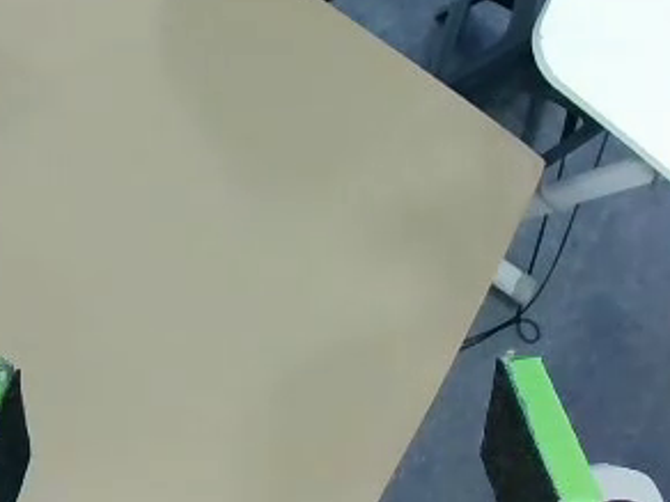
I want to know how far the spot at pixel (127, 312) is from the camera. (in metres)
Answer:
0.659 m
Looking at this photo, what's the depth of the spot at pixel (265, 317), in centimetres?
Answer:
69.8 cm
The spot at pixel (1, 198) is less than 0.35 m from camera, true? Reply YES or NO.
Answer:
NO
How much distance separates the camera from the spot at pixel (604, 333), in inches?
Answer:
75.1 in
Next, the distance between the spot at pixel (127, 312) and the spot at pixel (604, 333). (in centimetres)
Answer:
149.5 cm
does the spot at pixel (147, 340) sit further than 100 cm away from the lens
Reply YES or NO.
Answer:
NO
